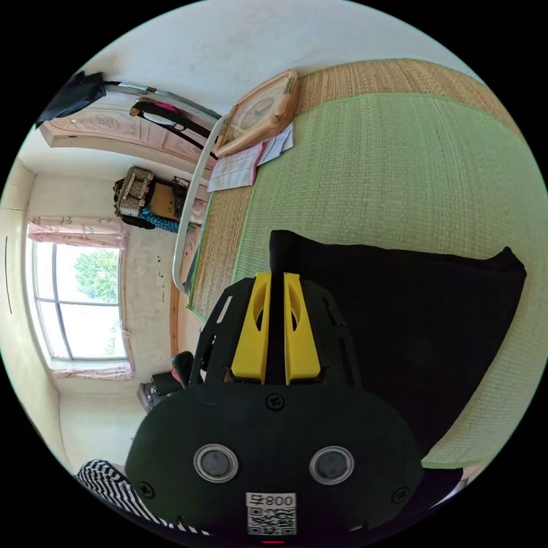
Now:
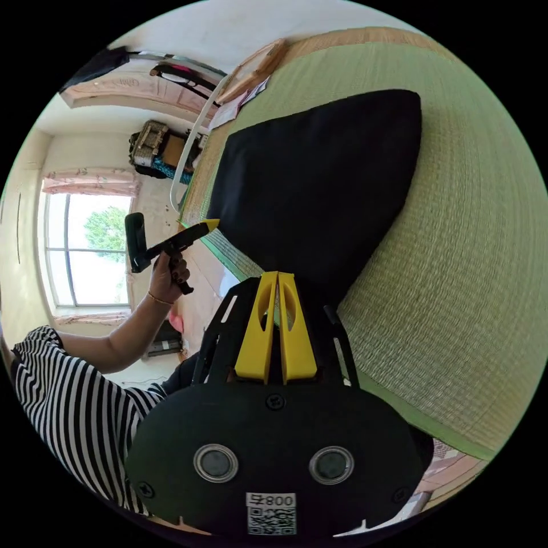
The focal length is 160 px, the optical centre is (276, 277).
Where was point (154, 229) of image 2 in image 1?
[146, 281]
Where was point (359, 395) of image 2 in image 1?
on the gripper
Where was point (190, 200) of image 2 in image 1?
[204, 274]
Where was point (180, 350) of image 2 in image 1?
hidden
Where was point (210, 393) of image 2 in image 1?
on the gripper
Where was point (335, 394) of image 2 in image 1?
on the gripper
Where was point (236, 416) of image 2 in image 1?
on the gripper
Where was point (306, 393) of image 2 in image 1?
on the gripper
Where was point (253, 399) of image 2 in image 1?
on the gripper
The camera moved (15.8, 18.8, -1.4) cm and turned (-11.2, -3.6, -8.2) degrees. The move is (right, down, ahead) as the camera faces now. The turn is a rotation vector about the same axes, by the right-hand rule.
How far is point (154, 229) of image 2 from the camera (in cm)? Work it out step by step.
In image 1: (146, 281)
Lens distortion: too large to triangulate
Depth ≈ 234.4 cm
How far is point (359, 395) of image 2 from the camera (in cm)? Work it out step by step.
In image 1: it moves with the camera, so can't triangulate
Depth ≈ 4.4 cm
